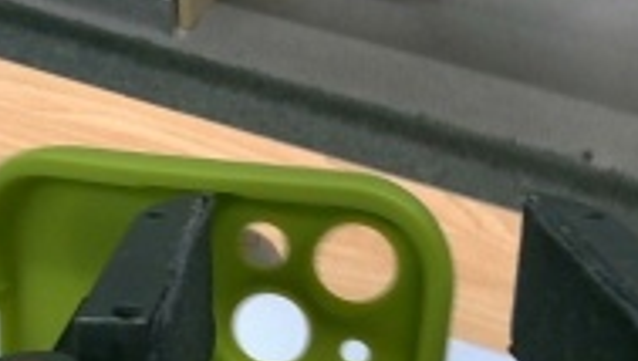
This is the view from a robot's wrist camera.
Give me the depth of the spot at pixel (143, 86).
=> 4.6 ft
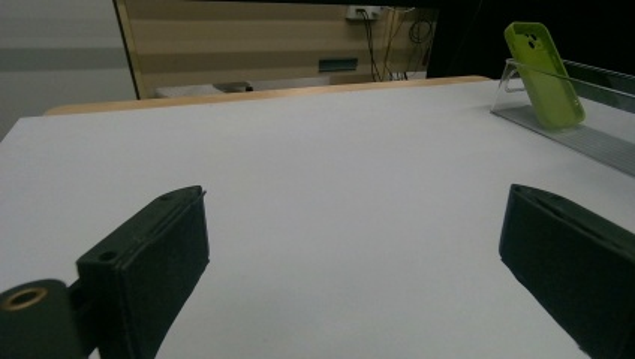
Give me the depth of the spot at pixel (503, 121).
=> 1.4 ft
